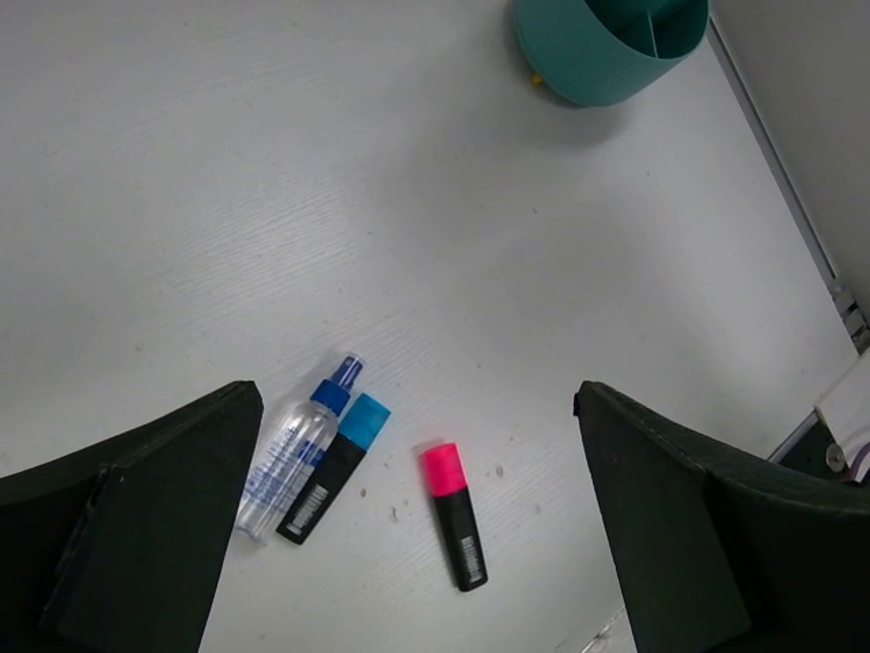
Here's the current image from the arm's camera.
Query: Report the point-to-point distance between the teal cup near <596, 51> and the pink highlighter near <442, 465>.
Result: 33.6 centimeters
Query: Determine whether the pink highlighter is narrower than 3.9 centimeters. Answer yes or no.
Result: yes
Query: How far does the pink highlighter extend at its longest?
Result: 10.6 centimeters
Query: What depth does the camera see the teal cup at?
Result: 40.7 centimeters
